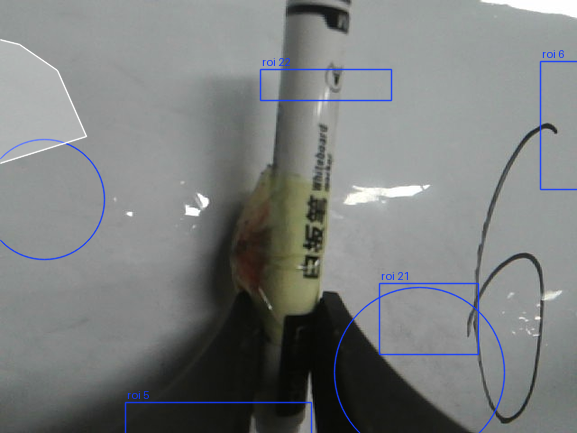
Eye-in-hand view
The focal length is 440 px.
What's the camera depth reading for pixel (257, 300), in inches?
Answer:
4.0
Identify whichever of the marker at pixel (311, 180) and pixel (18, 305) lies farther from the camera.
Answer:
pixel (18, 305)
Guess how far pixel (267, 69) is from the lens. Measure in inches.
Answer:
5.5
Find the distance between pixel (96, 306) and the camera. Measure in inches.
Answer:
4.9
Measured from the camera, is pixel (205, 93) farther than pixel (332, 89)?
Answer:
yes
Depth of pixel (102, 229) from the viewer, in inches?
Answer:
4.8
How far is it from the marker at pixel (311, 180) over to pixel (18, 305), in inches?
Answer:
3.3
